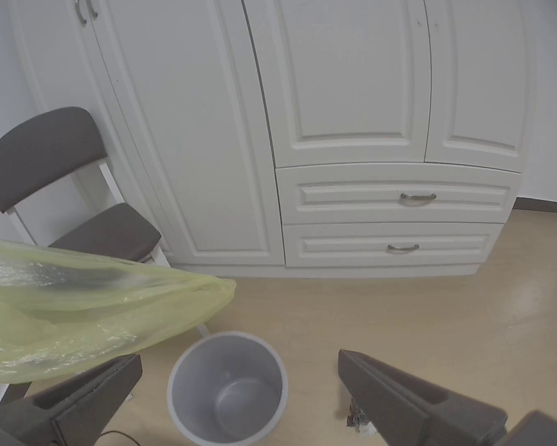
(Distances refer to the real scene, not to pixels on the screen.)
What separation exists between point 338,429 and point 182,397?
0.389 m

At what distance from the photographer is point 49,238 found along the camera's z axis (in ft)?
2.035

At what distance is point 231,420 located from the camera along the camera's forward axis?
1.334 feet

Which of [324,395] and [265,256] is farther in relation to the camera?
[265,256]

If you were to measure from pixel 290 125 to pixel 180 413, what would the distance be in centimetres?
66.0

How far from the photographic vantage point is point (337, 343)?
59.0cm

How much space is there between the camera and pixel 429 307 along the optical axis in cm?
65.6

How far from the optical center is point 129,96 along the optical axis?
18.05 inches

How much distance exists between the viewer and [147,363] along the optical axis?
529 mm

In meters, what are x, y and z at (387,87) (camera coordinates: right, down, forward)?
(0.257, -0.310, 0.439)

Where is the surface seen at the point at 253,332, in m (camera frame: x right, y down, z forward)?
(-0.072, 0.356, 0.646)

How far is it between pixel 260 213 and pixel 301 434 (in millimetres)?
618

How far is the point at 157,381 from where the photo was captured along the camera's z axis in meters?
0.480

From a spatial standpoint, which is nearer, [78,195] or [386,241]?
[386,241]

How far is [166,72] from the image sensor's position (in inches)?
16.98

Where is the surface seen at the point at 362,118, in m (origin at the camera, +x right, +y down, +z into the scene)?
(0.205, -0.247, 0.486)

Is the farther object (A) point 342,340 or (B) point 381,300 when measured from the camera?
(B) point 381,300

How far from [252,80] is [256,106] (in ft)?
0.205

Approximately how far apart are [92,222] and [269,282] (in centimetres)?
65.9

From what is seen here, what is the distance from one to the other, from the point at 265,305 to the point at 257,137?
1.791ft

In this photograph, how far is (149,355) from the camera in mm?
554
